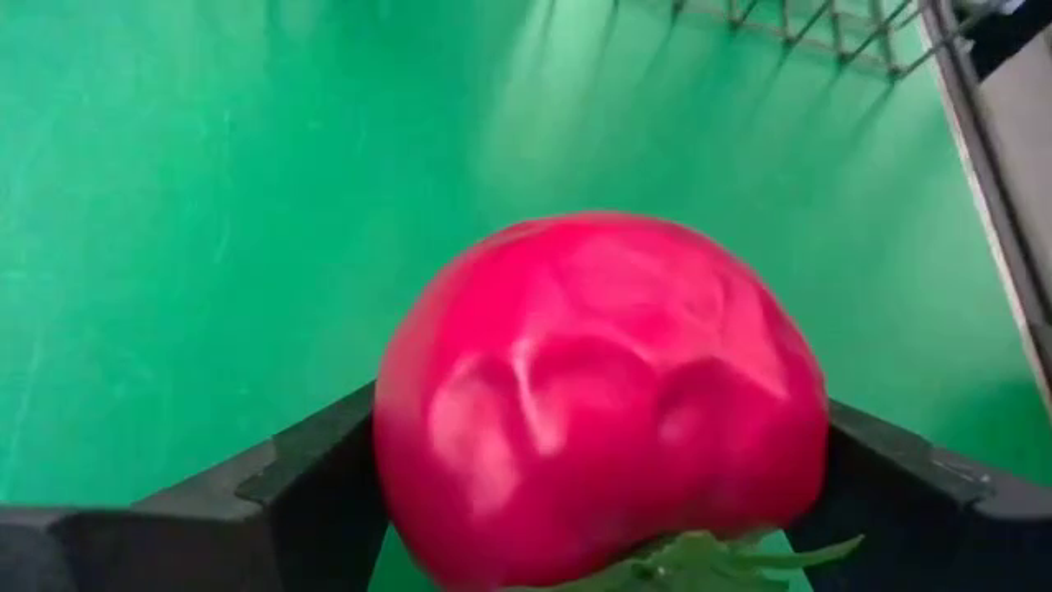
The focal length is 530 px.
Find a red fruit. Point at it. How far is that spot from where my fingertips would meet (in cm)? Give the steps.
Where the fingertips would meet: pixel (580, 394), depth ~ 11.0 cm
Red fruit: pixel (604, 420), depth ~ 6.2 cm
Forward = object depth - fingertip depth = 6.2 - 11.0 = -4.8 cm
Right of the fingertips ~ -0.2 cm
Down from the fingertips ~ -0.5 cm
Total distance = sqrt(forward**2 + right**2 + down**2) = sqrt((-4.8)**2 + (-0.2)**2 + (-0.5)**2) = 4.8 cm
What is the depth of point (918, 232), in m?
0.192
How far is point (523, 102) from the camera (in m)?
0.180
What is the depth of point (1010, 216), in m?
0.203
